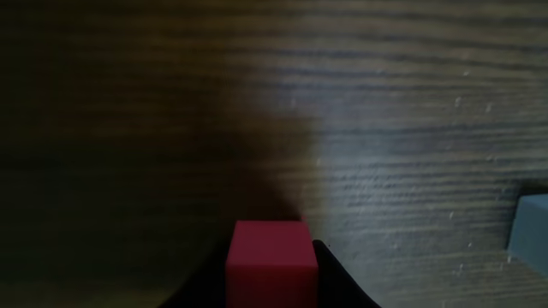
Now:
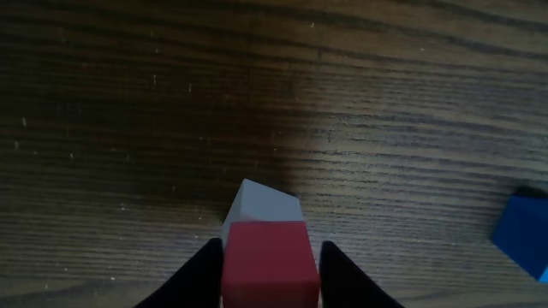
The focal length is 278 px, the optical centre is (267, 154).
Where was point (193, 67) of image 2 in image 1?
[494, 86]
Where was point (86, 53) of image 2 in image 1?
[394, 83]
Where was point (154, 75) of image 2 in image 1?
[455, 99]
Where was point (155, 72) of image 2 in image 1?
[457, 95]
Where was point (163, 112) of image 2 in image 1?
[458, 136]
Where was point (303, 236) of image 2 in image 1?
on the gripper
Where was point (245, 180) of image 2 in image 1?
[526, 198]
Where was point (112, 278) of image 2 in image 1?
out of view
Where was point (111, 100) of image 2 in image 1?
[409, 129]
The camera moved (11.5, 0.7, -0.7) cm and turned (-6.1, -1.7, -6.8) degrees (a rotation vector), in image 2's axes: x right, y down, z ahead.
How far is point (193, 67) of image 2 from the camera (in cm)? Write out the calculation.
Same point in image 1: (494, 86)
Lens distortion: small
Corrected for the turn = (494, 86) rotated by (6.1, 1.7, 6.8) degrees = (523, 81)
Parallax in x = 523 - 193 = 330 px
Pixels from centre = 523 - 267 = 256 px
Depth = (focal length · move right - pixels from centre · move ahead) / parallax = (278 · 11.5 - 256 · (-0.7)) / 330 = (3197 - (-179.2)) / 330 = 3376.2 / 330 = 10.2 cm
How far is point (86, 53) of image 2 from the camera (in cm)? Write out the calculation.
Same point in image 1: (394, 83)
Lens distortion: small
Corrected for the turn = (394, 83) rotated by (6.1, 1.7, 6.8) degrees = (418, 66)
Parallax in x = 418 - 86 = 332 px
Pixels from centre = 418 - 267 = 151 px
Depth = (focal length · move right - pixels from centre · move ahead) / parallax = (278 · 11.5 - 151 · (-0.7)) / 332 = (3197 - (-105.7)) / 332 = 3302.7 / 332 = 9.9 cm
